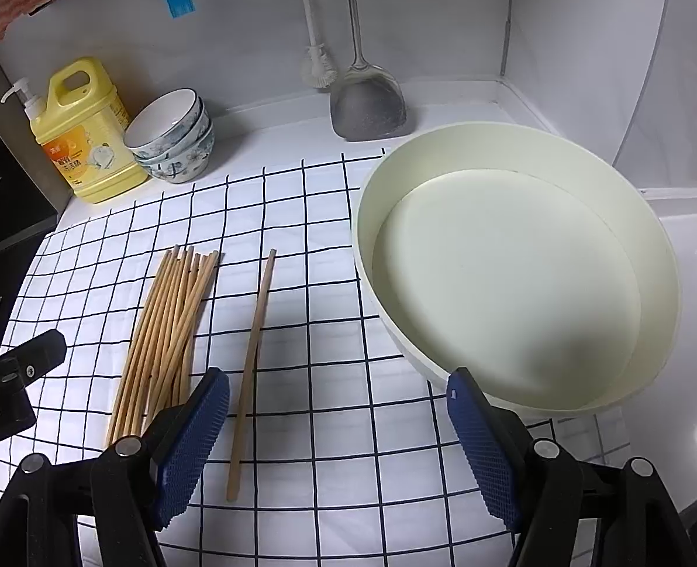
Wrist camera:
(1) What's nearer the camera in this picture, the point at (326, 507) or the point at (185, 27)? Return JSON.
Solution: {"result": "point at (326, 507)"}
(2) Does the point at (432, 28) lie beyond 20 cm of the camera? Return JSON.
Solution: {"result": true}
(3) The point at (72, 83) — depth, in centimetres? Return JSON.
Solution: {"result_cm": 32}
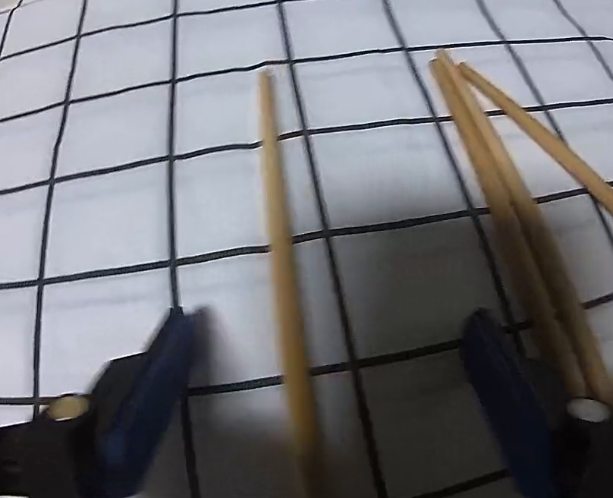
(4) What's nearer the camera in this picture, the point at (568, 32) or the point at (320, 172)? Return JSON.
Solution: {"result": "point at (320, 172)"}
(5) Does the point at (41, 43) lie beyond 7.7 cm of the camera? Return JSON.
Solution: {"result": true}
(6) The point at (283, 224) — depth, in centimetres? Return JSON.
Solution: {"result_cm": 14}
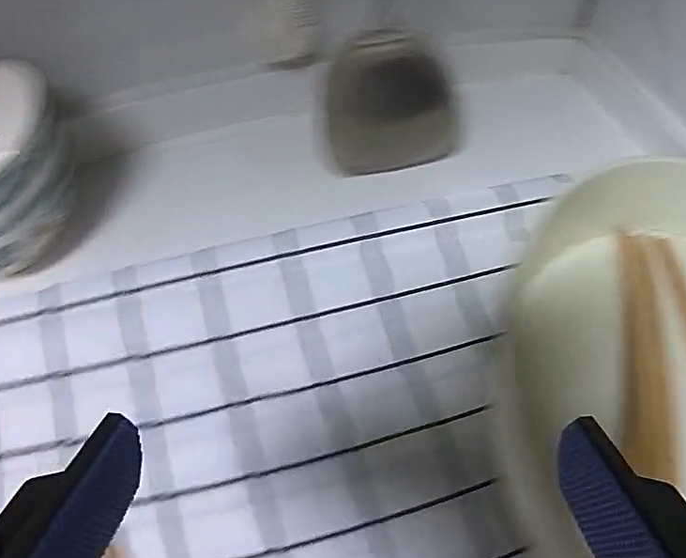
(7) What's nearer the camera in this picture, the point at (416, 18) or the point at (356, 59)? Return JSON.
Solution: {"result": "point at (356, 59)"}
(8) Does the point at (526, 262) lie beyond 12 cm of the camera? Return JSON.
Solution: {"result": true}
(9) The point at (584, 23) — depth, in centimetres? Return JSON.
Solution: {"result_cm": 46}
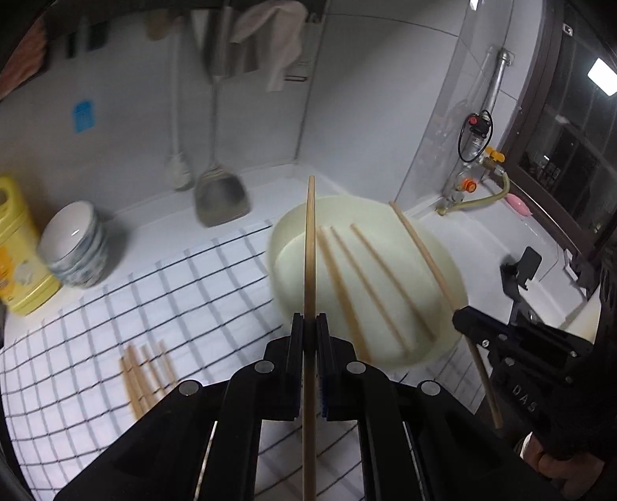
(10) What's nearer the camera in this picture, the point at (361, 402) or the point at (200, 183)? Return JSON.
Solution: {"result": "point at (361, 402)"}
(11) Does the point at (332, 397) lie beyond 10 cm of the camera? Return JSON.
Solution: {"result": false}
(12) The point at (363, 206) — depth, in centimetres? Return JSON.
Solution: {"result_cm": 40}
